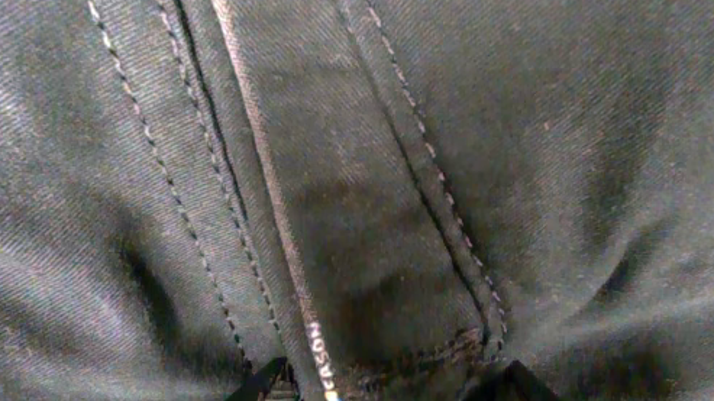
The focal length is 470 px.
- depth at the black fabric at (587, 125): 85 mm
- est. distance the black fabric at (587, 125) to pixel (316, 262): 57 mm
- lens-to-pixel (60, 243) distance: 83 mm
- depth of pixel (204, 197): 83 mm
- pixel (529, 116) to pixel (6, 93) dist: 84 mm
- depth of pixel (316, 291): 90 mm
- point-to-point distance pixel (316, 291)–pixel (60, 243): 44 mm
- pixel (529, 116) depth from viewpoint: 84 mm
